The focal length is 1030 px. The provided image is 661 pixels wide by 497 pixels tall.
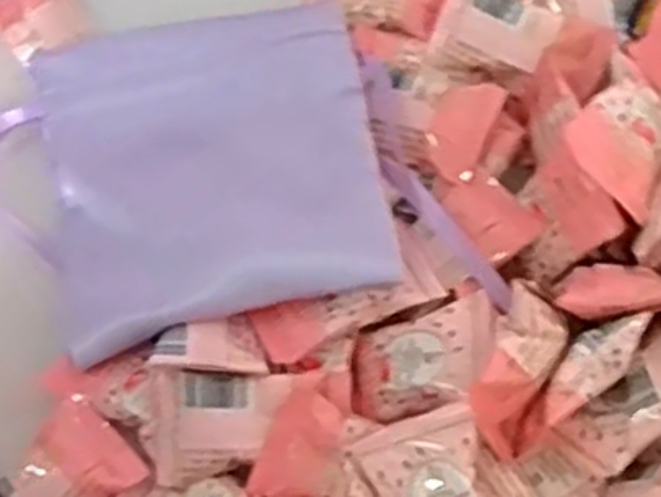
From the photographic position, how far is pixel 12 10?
45.3 cm

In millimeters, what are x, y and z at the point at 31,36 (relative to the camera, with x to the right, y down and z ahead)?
(-129, -91, 449)

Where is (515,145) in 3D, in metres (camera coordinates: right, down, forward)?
(0.073, -0.040, 0.412)

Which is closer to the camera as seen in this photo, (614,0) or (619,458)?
(619,458)

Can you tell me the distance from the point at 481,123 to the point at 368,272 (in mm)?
79

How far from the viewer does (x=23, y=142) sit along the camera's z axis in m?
0.428

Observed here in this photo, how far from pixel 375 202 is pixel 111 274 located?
10.4 cm

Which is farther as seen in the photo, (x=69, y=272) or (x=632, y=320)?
(x=69, y=272)

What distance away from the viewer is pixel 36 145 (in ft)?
1.401

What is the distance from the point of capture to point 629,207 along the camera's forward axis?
0.349 m

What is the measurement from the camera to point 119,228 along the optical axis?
40.4 centimetres

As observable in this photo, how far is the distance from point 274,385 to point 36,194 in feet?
0.442

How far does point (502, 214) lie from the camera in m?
0.385

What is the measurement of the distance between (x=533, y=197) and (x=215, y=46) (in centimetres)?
14.9

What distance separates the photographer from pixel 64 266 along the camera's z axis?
40.4cm

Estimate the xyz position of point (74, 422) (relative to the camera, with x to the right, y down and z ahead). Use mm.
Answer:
(-94, 64, 372)

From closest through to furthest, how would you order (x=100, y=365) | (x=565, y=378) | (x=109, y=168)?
(x=565, y=378) < (x=100, y=365) < (x=109, y=168)

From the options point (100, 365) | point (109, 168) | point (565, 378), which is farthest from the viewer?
point (109, 168)

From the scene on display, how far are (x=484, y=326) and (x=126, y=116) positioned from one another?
172 millimetres

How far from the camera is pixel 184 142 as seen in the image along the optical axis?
0.415 meters

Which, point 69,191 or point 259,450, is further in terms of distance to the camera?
point 69,191

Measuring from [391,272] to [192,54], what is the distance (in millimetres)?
134

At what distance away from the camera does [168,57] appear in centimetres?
43.3
